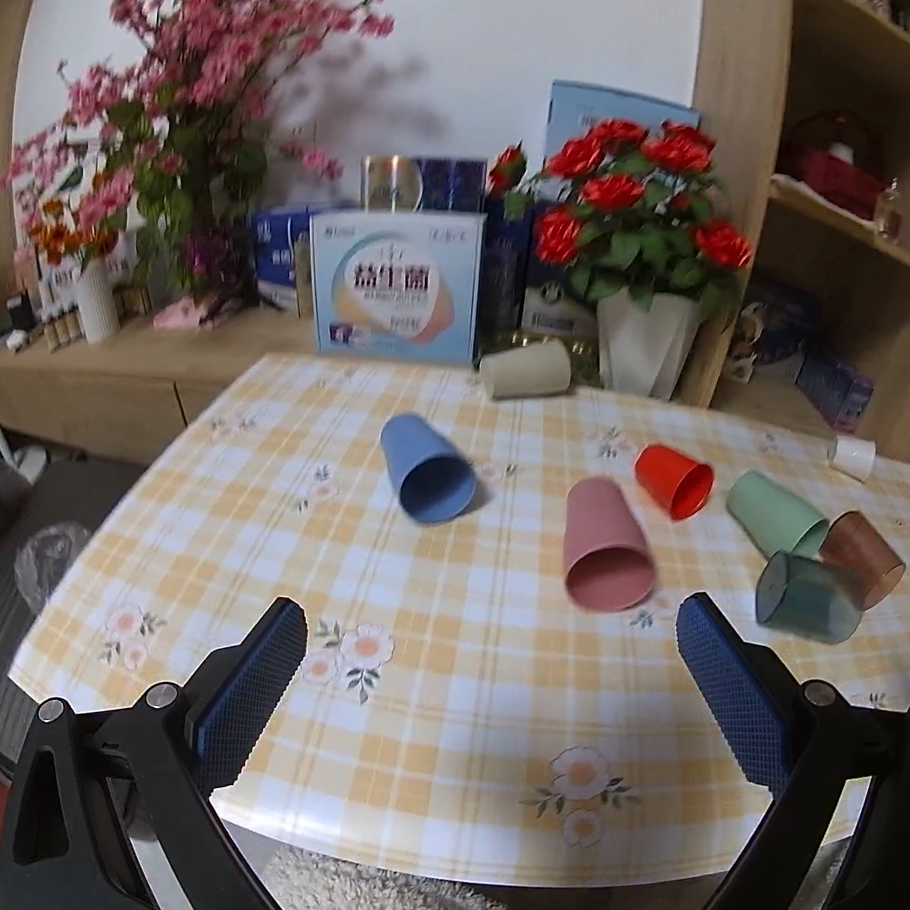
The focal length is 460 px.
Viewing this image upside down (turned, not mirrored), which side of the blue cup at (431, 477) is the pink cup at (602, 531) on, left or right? Left
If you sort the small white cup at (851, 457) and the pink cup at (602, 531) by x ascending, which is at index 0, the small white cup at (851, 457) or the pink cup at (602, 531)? The pink cup
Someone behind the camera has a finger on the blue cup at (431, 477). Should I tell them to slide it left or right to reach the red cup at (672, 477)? Right
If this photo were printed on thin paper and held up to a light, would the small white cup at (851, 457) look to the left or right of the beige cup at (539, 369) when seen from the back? Left
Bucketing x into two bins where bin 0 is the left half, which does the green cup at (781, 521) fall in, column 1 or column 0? Column 1
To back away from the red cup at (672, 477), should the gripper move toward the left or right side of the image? Left
